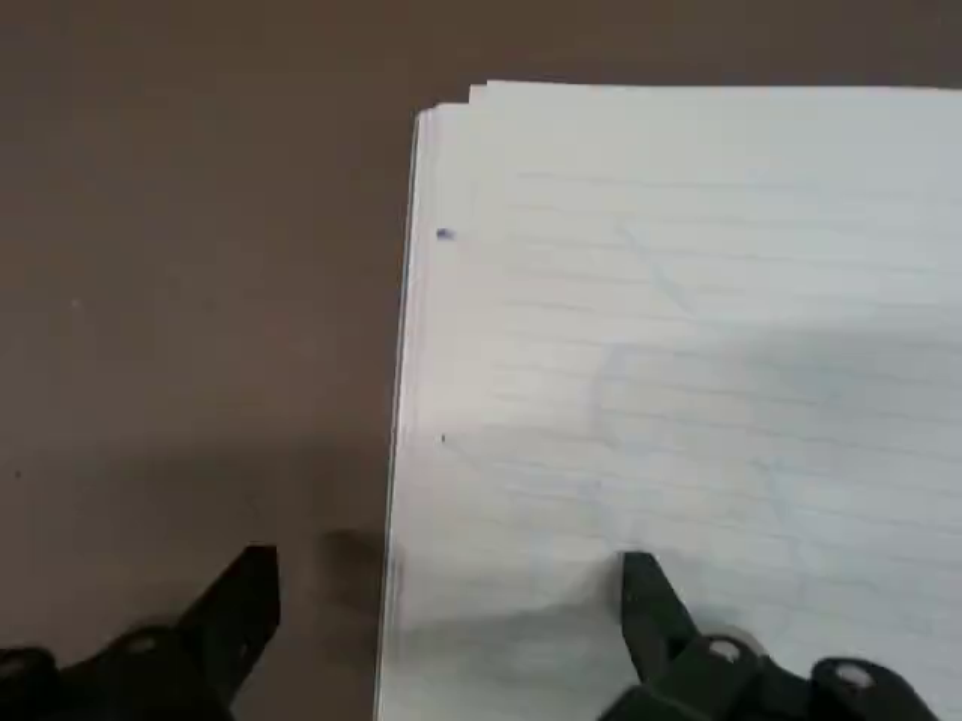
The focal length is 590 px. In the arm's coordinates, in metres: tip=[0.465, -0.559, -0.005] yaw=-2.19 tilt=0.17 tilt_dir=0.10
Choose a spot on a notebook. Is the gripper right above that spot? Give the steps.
Notebook: at (683, 329)
Going straight down, the gripper lands at: (452, 557)
Error right in the picture ≈ 0.059 m
Error up in the picture ≈ 0.059 m
Picture right, in the arm's axes = (cos(yaw), sin(yaw)) = (cos(-2.19), sin(-2.19)) = (-0.580, -0.814)
Picture up, in the arm's axes = (-sin(yaw), cos(yaw)) = (0.814, -0.580)
Move = error right × picture right + error up × picture up = 0.059 × (-0.580, -0.814) + 0.059 × (0.814, -0.580) = (0.014, -0.082) m
Target = tip + move = (0.465, -0.559) + (0.014, -0.082) = (0.479, -0.641) m
Length of the move = √(0.014² + (-0.082)²) = 0.083 m
Lined up (within 0.02 m)? 0.083 ≥ 0.02, so no
